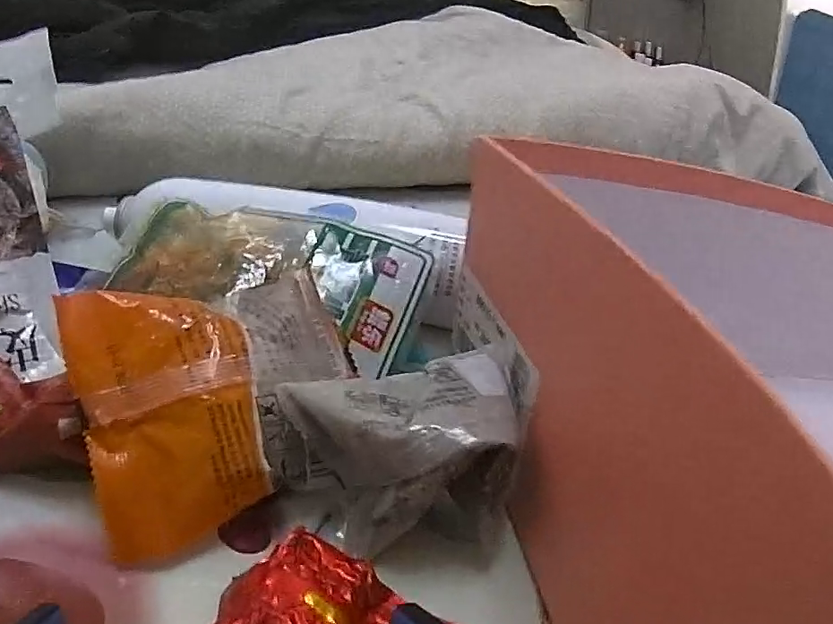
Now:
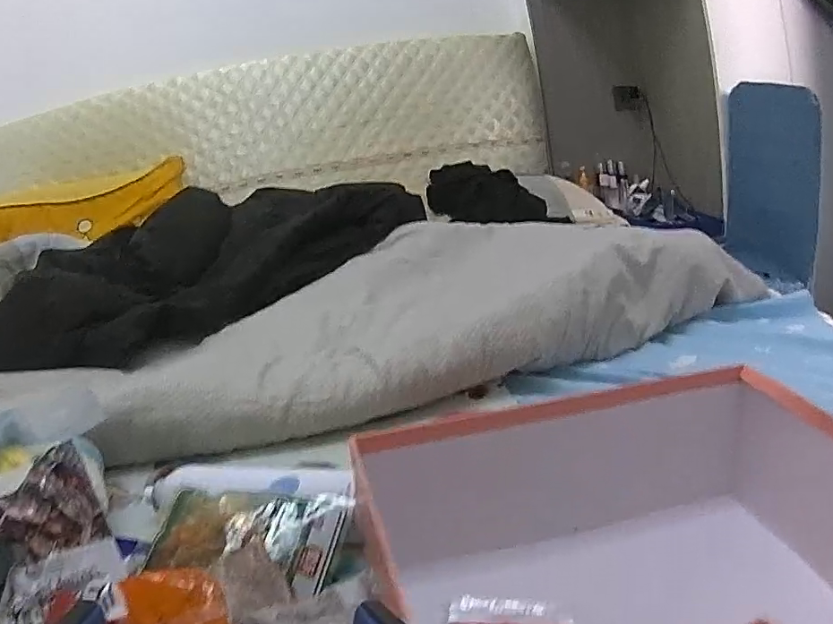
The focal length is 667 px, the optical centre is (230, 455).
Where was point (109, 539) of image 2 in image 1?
[43, 258]
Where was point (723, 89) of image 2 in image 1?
[790, 9]
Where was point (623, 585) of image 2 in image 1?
hidden
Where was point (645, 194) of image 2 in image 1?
hidden
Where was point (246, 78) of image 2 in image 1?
out of view
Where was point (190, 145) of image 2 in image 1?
out of view
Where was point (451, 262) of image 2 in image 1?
[516, 51]
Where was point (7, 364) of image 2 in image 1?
out of view
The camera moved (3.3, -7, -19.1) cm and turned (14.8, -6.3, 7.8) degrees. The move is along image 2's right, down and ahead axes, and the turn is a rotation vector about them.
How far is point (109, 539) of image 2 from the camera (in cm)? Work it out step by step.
Match in image 1: (43, 258)
Lens distortion: too large to triangulate
Estimated depth ~ 51.2 cm
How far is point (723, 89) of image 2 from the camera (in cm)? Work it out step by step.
Match in image 1: (790, 9)
Lens distortion: too large to triangulate
Estimated depth ~ 125.3 cm
